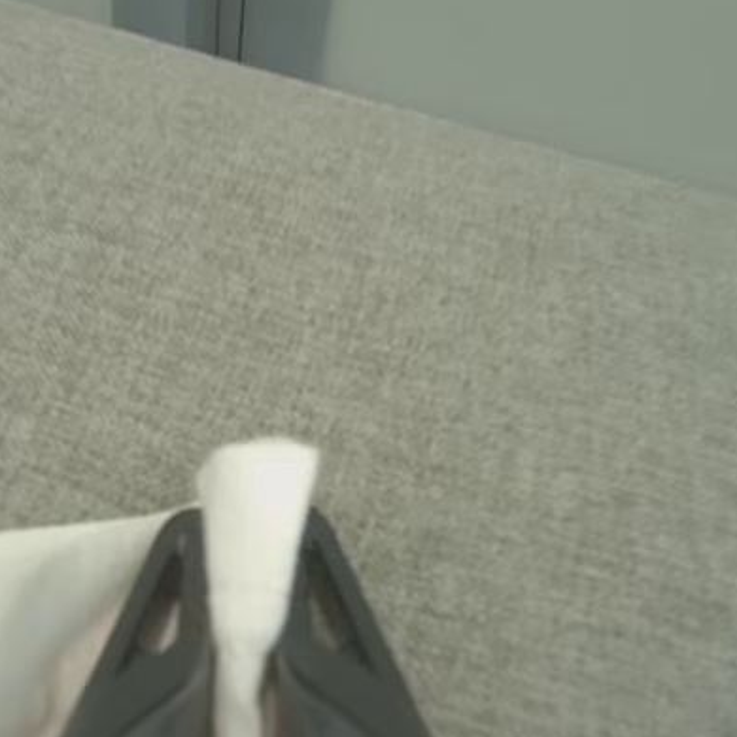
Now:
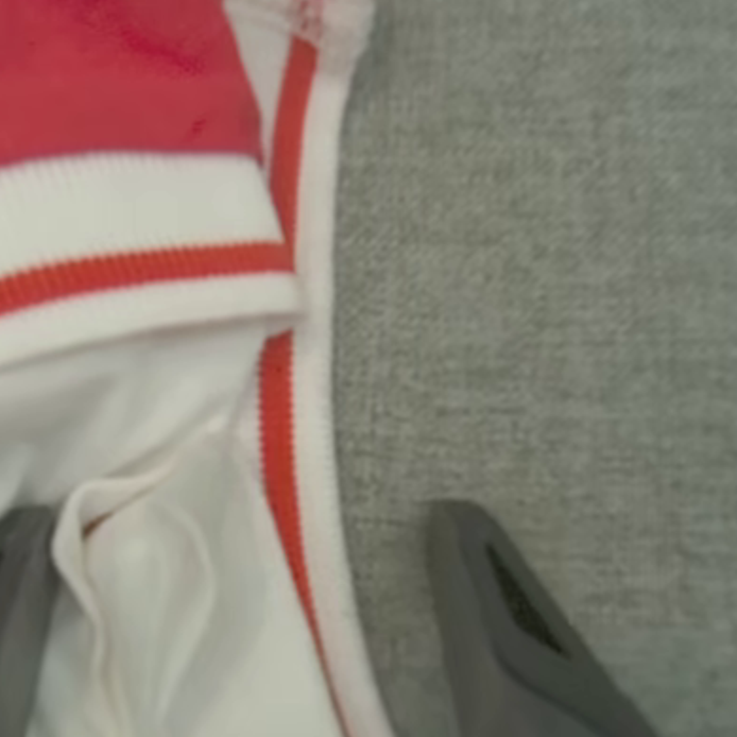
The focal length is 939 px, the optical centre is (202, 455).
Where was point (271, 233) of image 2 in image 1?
moved
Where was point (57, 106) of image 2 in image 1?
out of view
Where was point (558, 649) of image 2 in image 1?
on the gripper
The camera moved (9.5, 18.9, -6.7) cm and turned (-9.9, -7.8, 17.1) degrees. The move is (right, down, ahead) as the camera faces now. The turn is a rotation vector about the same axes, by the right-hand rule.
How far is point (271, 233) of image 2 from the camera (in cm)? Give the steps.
Match in image 1: it moved, so can't triangulate
Estimated depth ~ 9.8 cm
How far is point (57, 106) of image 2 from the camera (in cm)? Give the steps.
Match in image 1: out of view, so can't triangulate
Estimated depth ~ 9.8 cm
